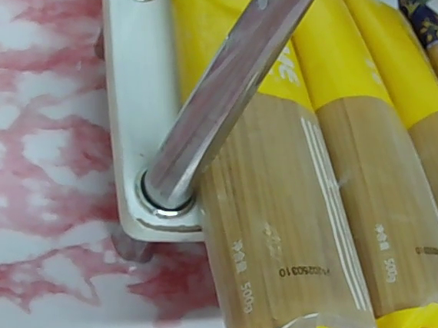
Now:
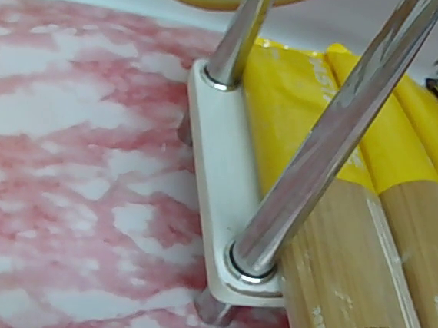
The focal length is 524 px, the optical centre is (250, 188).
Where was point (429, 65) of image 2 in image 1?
out of view
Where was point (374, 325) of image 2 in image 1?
[304, 264]
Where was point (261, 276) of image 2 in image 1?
[177, 208]
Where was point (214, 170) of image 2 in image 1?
[126, 88]
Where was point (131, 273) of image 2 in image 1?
[43, 207]
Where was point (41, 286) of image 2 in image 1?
out of view
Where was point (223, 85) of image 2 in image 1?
out of view
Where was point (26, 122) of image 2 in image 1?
out of view
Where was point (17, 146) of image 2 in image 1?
out of view
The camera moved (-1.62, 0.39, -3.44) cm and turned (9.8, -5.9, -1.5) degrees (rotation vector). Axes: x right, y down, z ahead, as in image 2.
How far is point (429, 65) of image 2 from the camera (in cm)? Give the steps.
In image 1: out of view, so can't triangulate
Depth ≈ 66.1 cm
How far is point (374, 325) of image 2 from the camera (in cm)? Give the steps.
In image 1: (304, 264)
Lens distortion: too large to triangulate
Depth ≈ 24.2 cm
